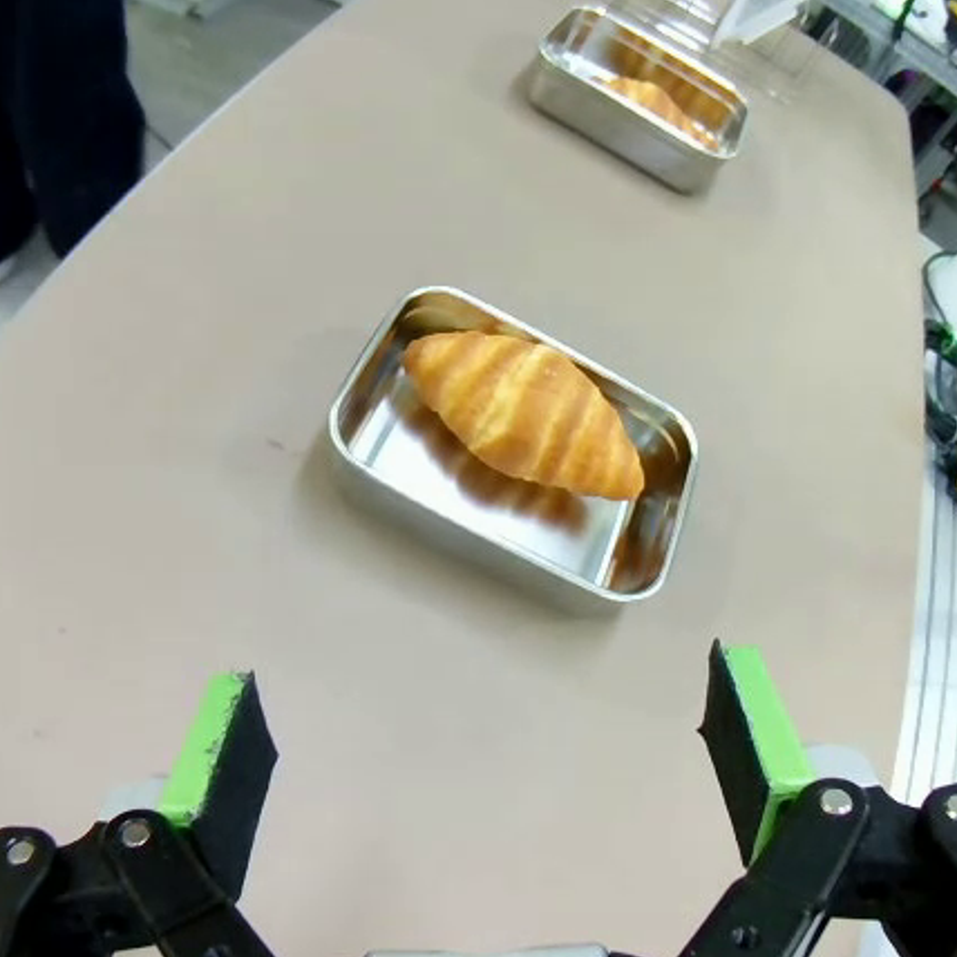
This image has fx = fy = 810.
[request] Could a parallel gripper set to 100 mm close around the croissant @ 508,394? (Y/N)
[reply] Y.
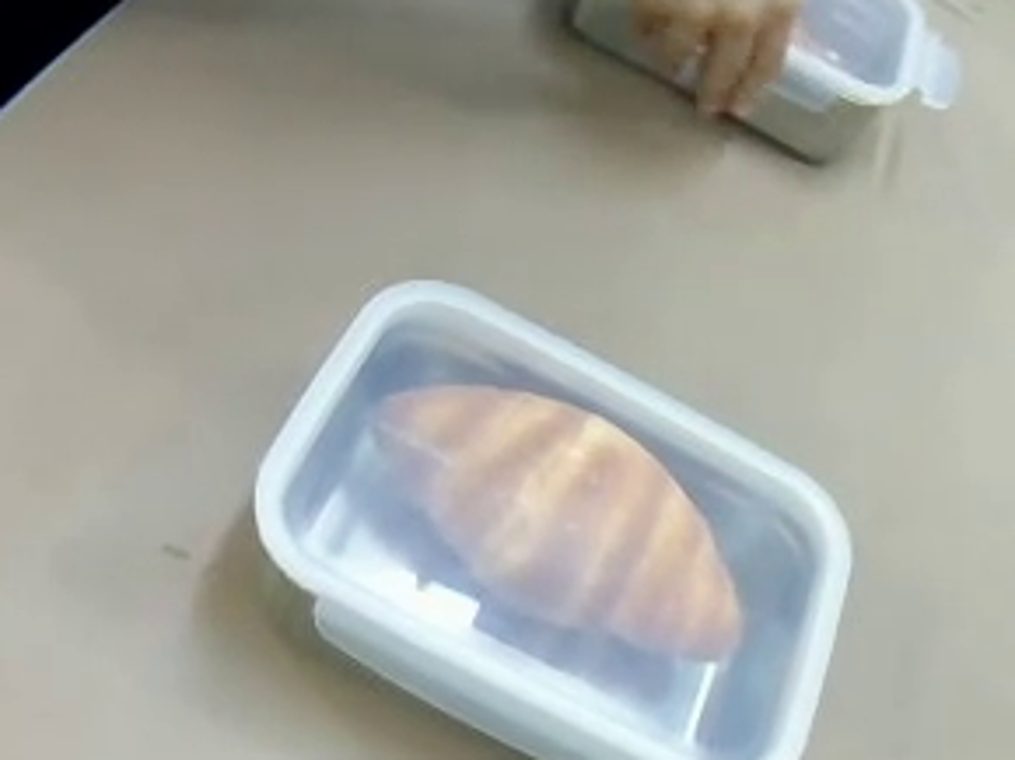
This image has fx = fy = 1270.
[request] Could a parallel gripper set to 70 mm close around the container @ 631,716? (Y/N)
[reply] N.
